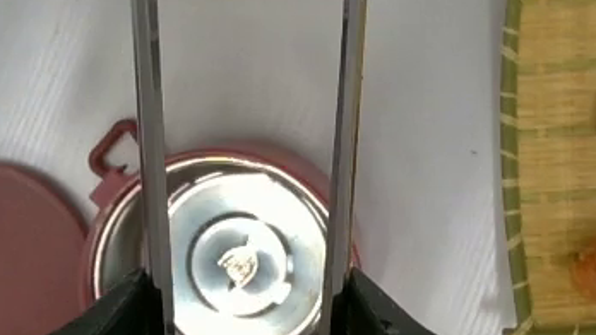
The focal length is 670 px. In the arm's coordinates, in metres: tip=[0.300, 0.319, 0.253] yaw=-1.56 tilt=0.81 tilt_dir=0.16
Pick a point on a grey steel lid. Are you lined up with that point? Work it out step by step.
Grey steel lid: at (247, 235)
Going straight down, the gripper lands at: (308, 195)
Error right in the image ≈ -0.037 m
Error up in the image ≈ -0.027 m
Image right, in the arm's axes = (cos(yaw), sin(yaw)) = (cos(-1.56), sin(-1.56)) = (0.011, -1.000)
Image up, in the arm's axes = (-sin(yaw), cos(yaw)) = (1.000, 0.011)
Move = error right × image right + error up × image up = -0.037 × (0.011, -1.000) + (-0.027) × (1.000, 0.011) = (-0.027, 0.037) m
New position = tip + move = (0.300, 0.319) + (-0.027, 0.037) = (0.273, 0.356) m
Length of the move = √((-0.027)² + 0.037²) = 0.046 m
Lined up (within 0.02 m)? 0.046 ≥ 0.02, so no
